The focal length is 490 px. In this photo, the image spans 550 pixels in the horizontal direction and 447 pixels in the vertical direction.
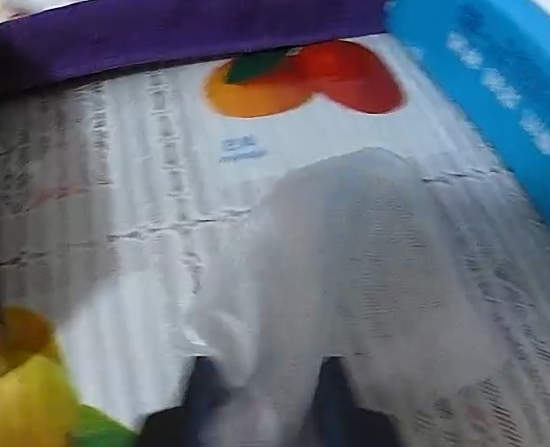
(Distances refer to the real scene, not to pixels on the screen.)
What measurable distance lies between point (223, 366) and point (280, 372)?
0.015m

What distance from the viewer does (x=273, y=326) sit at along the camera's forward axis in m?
0.130

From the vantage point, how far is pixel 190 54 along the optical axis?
19.3 cm

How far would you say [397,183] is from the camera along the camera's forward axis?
168mm

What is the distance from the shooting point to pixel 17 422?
11.1 centimetres

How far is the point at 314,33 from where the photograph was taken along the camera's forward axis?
209mm

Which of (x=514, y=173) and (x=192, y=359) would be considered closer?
(x=192, y=359)

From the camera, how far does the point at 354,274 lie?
0.475ft

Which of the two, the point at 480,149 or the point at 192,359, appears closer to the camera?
the point at 192,359

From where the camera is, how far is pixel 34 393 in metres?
0.117

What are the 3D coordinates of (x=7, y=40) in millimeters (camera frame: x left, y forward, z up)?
(102, 160, 72)

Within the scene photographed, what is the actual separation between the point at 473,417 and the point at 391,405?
2.4cm

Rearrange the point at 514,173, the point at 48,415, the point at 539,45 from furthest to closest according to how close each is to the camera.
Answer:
the point at 514,173 → the point at 539,45 → the point at 48,415

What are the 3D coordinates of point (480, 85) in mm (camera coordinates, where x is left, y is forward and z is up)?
(-80, 173, 54)

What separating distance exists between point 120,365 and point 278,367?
43 millimetres

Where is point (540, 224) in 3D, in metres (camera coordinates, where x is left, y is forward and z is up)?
(-0.098, 0.162, 0.001)

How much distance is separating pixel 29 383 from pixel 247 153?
4.13 inches

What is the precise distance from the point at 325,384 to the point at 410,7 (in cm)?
16.8

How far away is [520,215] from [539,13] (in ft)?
0.243

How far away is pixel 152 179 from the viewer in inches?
6.41

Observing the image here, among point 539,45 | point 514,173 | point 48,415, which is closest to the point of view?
point 48,415

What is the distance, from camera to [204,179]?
16.4 cm

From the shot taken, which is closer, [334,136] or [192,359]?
[192,359]
